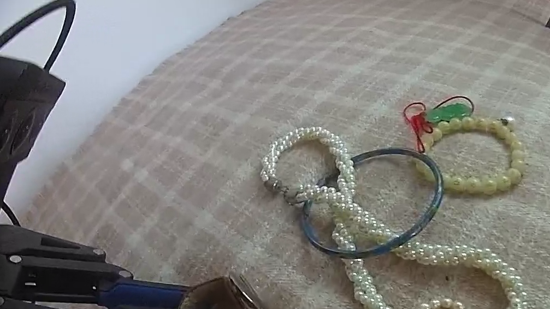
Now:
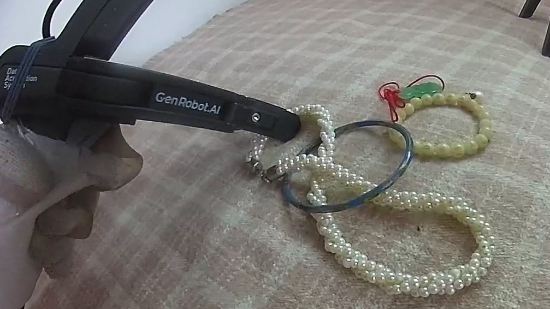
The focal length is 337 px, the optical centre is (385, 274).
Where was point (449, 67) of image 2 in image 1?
[477, 86]
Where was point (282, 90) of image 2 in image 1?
[299, 104]
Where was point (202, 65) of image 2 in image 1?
[215, 73]
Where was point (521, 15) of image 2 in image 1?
[548, 25]
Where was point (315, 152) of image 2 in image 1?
[335, 183]
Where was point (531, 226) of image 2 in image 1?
out of view
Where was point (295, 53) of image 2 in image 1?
[312, 64]
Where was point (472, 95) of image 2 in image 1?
[504, 121]
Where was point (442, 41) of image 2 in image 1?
[468, 54]
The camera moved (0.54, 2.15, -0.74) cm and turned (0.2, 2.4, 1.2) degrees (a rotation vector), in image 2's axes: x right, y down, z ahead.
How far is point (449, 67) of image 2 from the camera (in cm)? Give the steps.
In image 1: (477, 86)
Lens distortion: too large to triangulate
Estimated depth ≈ 21.0 cm
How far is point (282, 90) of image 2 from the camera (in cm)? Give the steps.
In image 1: (299, 104)
Lens distortion: too large to triangulate
Estimated depth ≈ 21.7 cm
